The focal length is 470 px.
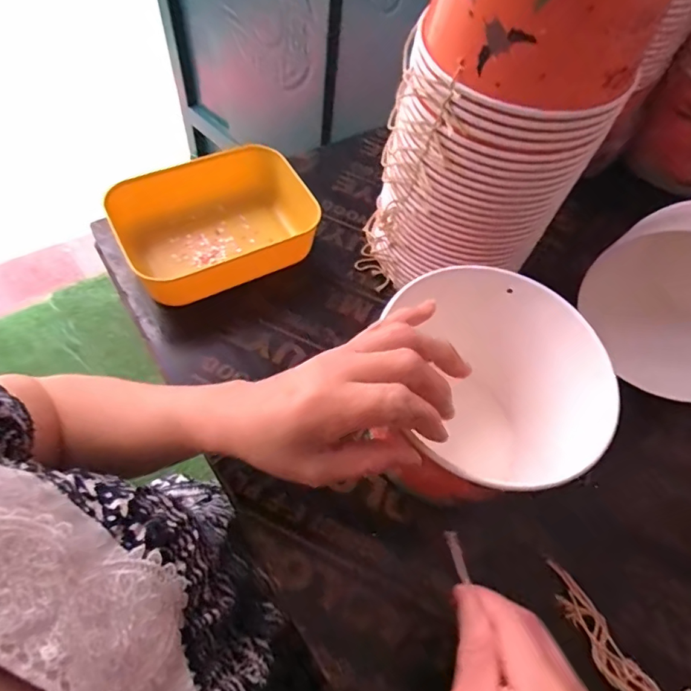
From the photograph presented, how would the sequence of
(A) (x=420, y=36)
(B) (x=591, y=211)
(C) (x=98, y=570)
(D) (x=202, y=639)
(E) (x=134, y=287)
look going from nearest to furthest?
(C) (x=98, y=570) < (D) (x=202, y=639) < (A) (x=420, y=36) < (E) (x=134, y=287) < (B) (x=591, y=211)

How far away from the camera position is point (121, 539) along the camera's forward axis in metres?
0.260

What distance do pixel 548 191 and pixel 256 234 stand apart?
1.011 ft

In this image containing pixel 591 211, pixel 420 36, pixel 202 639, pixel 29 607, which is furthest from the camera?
pixel 591 211

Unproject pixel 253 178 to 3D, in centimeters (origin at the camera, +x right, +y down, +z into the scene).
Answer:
(-10.6, -19.2, 54.1)

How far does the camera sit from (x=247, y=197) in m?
0.547

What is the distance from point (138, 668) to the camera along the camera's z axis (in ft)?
0.735

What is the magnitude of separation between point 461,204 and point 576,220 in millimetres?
353

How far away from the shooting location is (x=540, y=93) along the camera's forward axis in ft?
0.988

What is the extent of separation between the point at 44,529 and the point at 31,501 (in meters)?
0.017

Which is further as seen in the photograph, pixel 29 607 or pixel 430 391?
pixel 430 391

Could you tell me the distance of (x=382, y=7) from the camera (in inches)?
29.07

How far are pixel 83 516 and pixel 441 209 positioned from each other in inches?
13.55

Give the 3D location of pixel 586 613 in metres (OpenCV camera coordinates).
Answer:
(0.187, 0.208, 0.365)

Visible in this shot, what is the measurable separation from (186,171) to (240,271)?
0.138m

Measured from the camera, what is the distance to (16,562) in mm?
207

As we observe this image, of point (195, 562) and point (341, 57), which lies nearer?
point (195, 562)

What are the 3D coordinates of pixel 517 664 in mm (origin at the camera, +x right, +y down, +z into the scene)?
(88, 162, 239)

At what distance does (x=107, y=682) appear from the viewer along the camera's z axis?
0.206 meters

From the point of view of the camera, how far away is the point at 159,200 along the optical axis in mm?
509

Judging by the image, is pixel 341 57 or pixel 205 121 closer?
pixel 341 57

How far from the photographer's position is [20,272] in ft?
4.853

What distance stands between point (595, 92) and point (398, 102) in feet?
0.488
